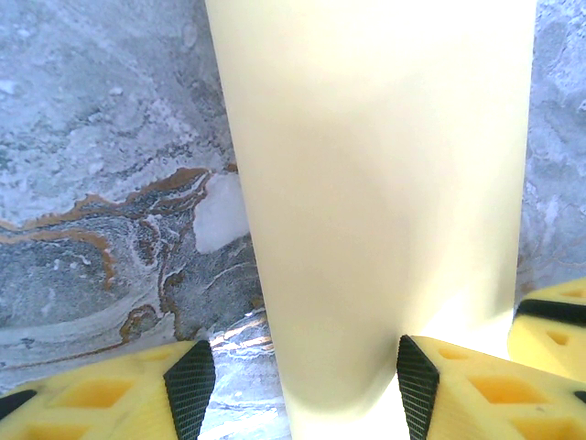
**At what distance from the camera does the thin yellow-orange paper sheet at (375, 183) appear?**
9.1 centimetres or so.

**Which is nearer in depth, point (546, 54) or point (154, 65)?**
point (154, 65)

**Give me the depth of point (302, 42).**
I'd say 7.5 centimetres.

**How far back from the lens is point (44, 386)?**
6.4 centimetres or so.

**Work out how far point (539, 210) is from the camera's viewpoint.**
Point (539, 210) sits about 11.6 centimetres away.

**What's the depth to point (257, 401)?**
Maybe 10.2 centimetres.

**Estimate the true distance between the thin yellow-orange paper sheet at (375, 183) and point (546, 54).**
I'd say 6.2 centimetres.

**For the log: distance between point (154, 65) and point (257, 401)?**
Roughly 8.9 centimetres.

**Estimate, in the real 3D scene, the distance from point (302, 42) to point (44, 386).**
Roughly 8.3 centimetres in a straight line.

